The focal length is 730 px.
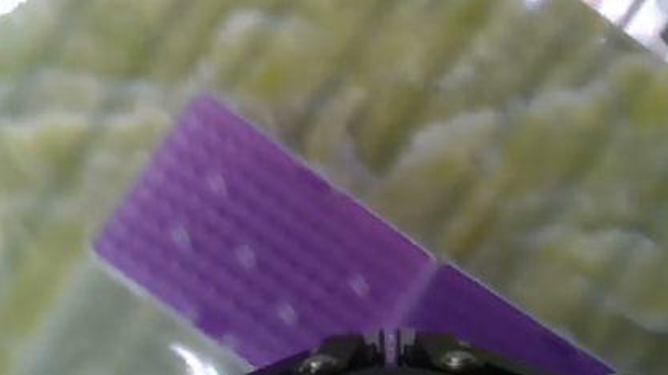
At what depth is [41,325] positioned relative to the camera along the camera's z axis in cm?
36.7

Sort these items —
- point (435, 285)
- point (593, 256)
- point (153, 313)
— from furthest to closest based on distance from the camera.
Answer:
point (153, 313) → point (593, 256) → point (435, 285)

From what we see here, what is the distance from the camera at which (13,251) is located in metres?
0.366

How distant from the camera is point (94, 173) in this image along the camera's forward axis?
14.18 inches

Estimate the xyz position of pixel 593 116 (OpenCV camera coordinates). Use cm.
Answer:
(12.3, -3.3, 33.5)

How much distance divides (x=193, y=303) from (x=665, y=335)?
21.7cm

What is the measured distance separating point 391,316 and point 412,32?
0.133 metres

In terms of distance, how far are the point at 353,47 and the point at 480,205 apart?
0.318ft

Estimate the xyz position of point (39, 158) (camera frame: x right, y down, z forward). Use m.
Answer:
(-0.140, -0.014, 0.363)

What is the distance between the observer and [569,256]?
1.116 feet

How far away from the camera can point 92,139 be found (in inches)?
14.15

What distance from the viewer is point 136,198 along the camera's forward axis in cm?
31.3

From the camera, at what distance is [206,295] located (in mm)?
312

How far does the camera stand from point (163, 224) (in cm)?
31.2

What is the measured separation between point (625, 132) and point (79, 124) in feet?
0.853

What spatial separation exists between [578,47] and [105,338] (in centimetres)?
26.4

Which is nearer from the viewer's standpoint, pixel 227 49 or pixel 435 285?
pixel 435 285

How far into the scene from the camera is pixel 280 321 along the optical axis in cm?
30.9

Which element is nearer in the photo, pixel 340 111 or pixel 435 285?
pixel 435 285

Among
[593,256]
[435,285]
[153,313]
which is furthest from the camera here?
[153,313]

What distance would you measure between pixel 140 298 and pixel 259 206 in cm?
9.3

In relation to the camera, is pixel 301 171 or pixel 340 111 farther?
pixel 340 111

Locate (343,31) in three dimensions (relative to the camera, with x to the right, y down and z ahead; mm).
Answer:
(4, -75, 344)
